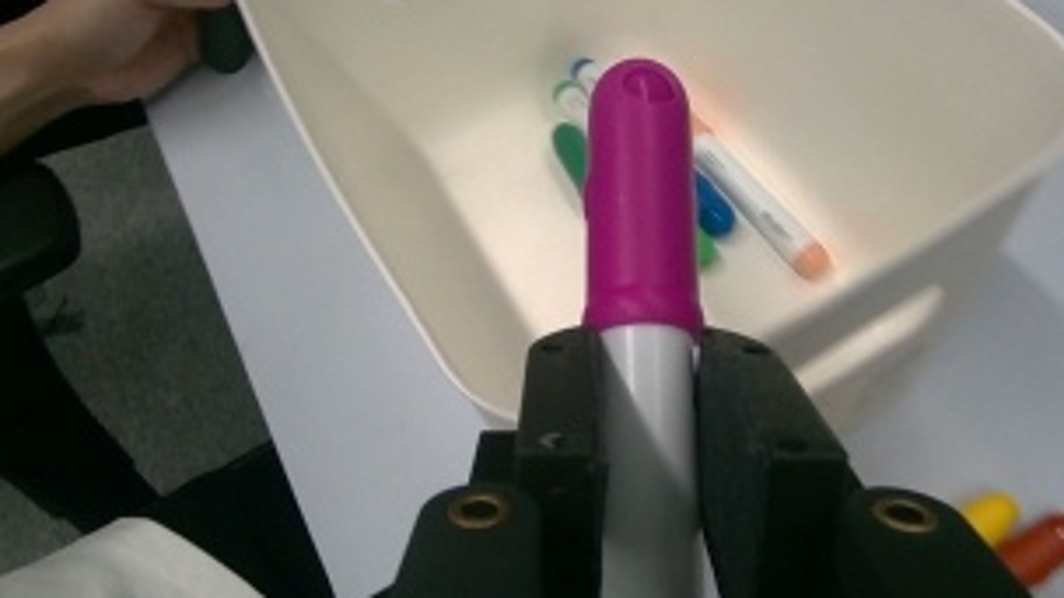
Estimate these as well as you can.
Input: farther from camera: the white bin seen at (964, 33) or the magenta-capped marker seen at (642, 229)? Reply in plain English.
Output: I think the white bin.
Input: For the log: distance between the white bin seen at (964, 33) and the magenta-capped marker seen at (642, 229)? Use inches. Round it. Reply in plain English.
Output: 6 inches
